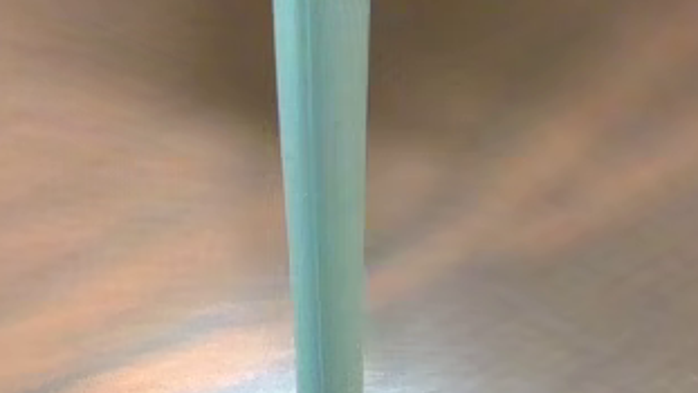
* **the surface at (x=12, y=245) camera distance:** 19 cm
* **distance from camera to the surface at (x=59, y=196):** 19 cm
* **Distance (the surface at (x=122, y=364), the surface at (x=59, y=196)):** 5 cm
